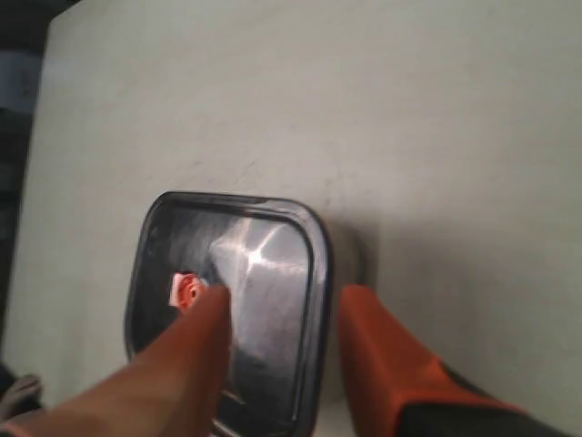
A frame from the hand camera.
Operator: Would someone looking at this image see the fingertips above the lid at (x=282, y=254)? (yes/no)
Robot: no
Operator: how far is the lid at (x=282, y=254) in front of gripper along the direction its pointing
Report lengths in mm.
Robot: 155
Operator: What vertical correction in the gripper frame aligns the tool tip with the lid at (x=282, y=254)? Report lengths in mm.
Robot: 61 down
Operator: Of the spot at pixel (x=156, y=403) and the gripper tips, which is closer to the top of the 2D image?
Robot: the gripper tips
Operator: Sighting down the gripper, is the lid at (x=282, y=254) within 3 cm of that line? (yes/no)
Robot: no
